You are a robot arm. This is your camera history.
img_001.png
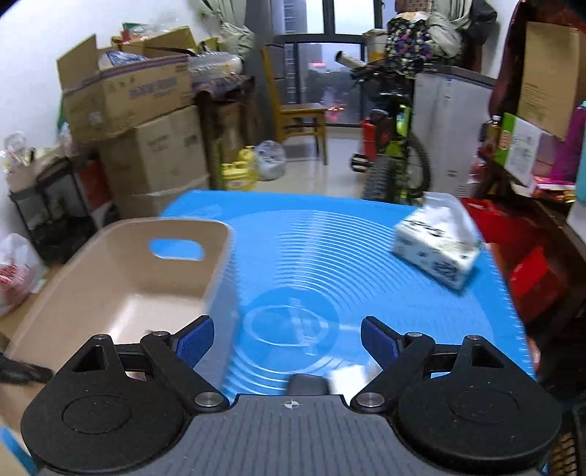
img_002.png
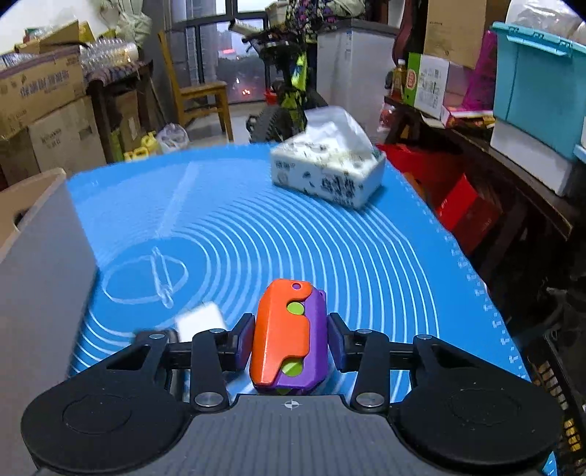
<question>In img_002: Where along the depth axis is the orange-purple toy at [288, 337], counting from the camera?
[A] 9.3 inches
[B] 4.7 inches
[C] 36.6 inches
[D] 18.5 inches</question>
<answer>B</answer>
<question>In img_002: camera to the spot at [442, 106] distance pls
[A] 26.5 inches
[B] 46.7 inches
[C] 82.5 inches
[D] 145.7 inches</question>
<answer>A</answer>
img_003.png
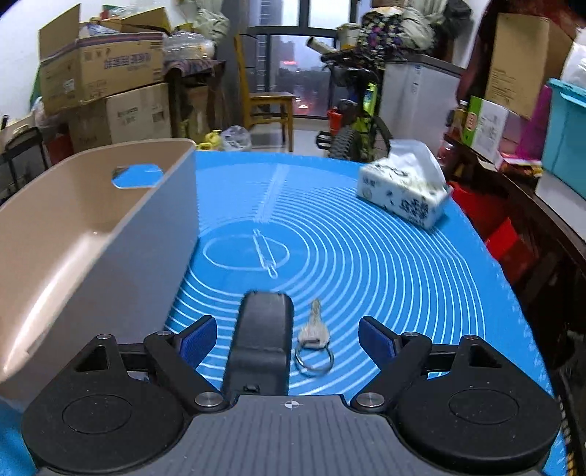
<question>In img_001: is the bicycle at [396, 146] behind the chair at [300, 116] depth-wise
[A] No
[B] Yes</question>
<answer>A</answer>
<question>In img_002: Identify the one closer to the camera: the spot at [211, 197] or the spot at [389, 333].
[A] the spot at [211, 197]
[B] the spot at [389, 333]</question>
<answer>B</answer>
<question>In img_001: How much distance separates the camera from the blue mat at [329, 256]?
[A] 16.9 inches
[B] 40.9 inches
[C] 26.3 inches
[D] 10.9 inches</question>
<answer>A</answer>
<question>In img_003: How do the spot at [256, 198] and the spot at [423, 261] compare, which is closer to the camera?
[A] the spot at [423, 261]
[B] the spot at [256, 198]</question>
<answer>A</answer>
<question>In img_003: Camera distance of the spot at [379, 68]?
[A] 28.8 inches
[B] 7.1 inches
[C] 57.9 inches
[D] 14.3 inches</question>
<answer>C</answer>
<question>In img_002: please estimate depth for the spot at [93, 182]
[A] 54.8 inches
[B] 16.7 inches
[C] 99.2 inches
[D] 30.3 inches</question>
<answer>B</answer>
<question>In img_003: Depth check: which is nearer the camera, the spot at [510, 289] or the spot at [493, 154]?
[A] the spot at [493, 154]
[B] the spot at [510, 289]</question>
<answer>B</answer>
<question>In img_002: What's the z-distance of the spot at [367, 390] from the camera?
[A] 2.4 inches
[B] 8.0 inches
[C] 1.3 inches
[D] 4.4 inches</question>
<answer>A</answer>
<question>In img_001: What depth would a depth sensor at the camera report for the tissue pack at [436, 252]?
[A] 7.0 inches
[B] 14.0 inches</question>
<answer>B</answer>
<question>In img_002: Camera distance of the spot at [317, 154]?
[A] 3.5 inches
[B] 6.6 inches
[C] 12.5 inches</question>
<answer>C</answer>
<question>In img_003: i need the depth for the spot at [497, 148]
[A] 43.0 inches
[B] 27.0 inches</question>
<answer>B</answer>
